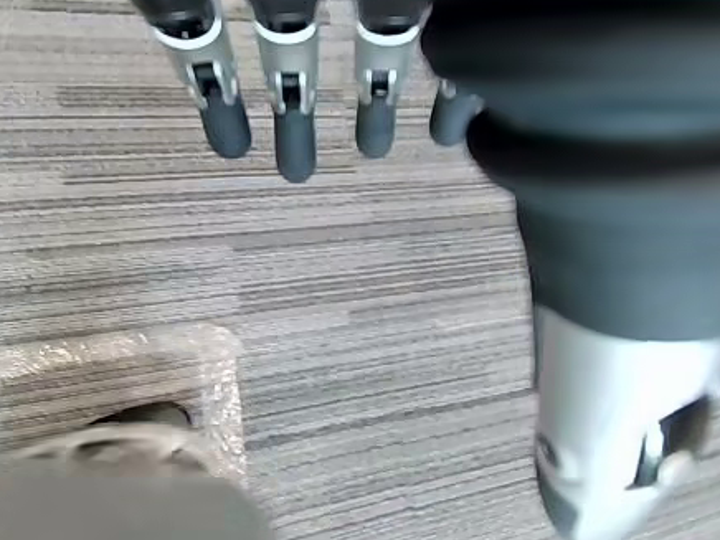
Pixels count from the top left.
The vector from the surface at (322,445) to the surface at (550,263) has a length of 53.0 centimetres.
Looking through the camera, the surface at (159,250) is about 54.0 centimetres away.
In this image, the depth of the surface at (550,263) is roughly 7.3 centimetres.
